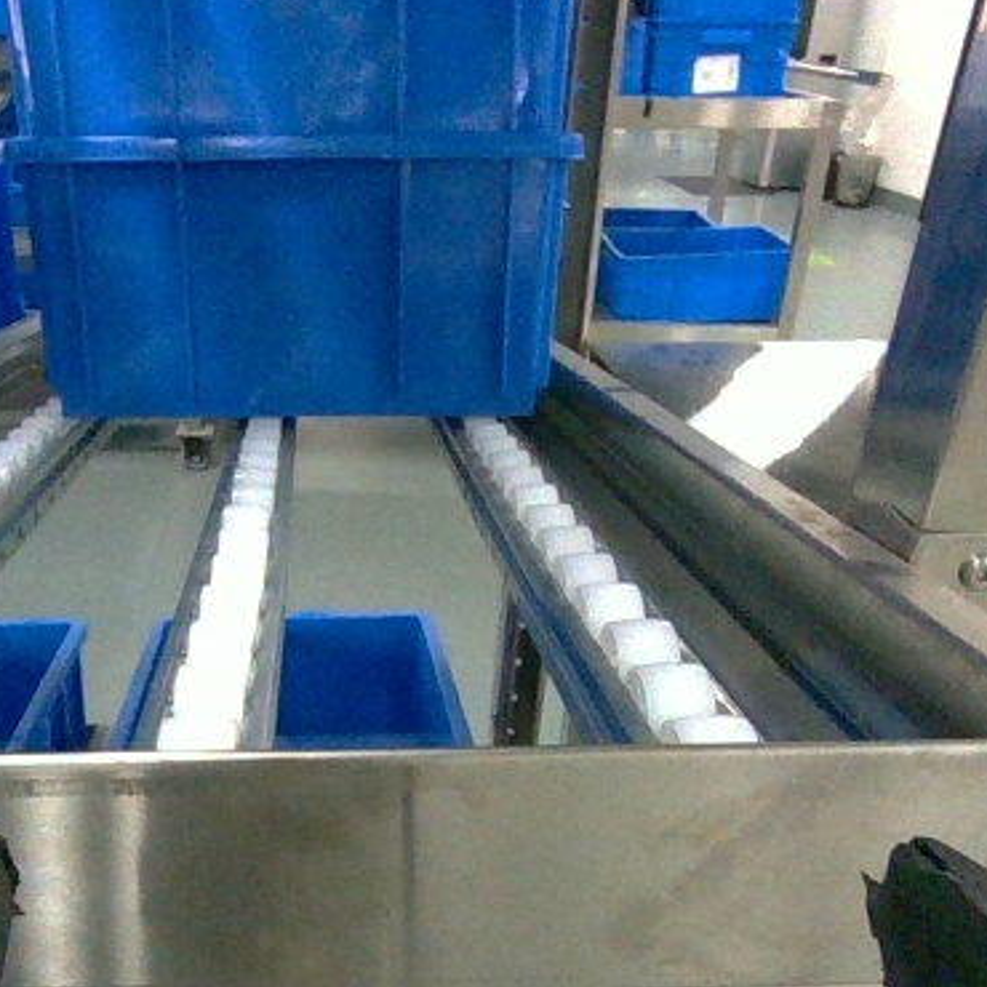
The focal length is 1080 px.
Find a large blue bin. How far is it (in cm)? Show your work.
Pixel: (158, 52)
Edges: (17, 52), (569, 52)
Apparent size = 569 - 17 = 552 px
Actual size ≈ 31.7 cm
Distance = focal length * actual size / apparent size = 1080 * 31.7 / 552 = 62.0 cm
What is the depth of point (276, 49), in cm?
60.8
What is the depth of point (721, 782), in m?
0.24
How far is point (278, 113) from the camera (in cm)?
62.2
